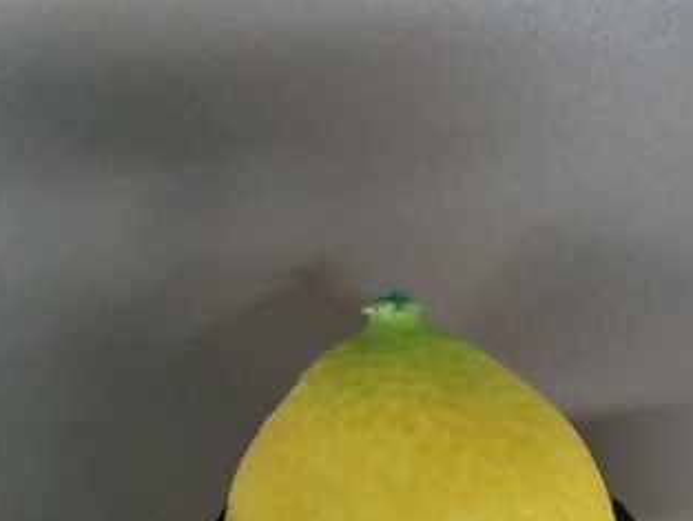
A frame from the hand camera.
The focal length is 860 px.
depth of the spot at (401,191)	168 millimetres
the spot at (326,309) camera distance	176 millimetres
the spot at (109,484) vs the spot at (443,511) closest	the spot at (443,511)
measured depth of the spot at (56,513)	193 millimetres
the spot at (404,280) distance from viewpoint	173 millimetres
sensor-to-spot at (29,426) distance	188 millimetres
